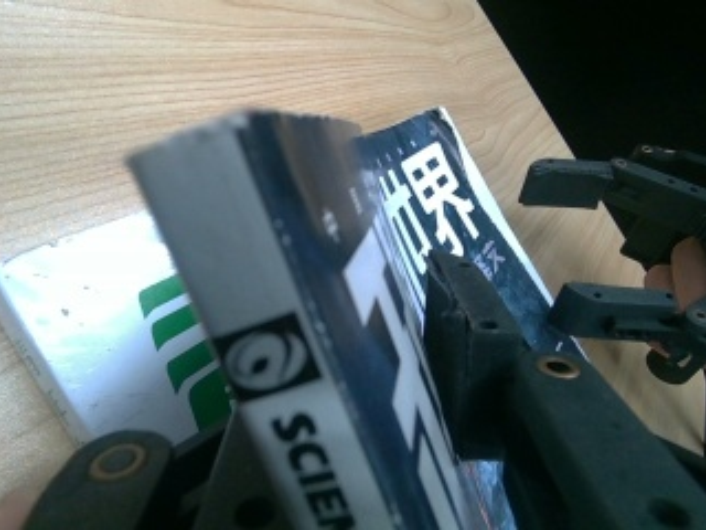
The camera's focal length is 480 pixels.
Measured in 3D, the distance from pixel (3, 146) to pixel (80, 385) is 2.6 inches.
Measured in 3D, the distance from pixel (579, 206) to pixel (634, 365) is 5.1 inches.
Measured in 3D, the distance from pixel (146, 323) to pixel (45, 383) is 0.8 inches.
The depth at pixel (146, 323) is 4.0 inches.
The depth at pixel (488, 323) is 3.0 inches.
Between pixel (3, 146) and pixel (45, 383), the greater distance from the camera belongs to pixel (3, 146).
The range from the camera to pixel (80, 385) is 3.5 inches.
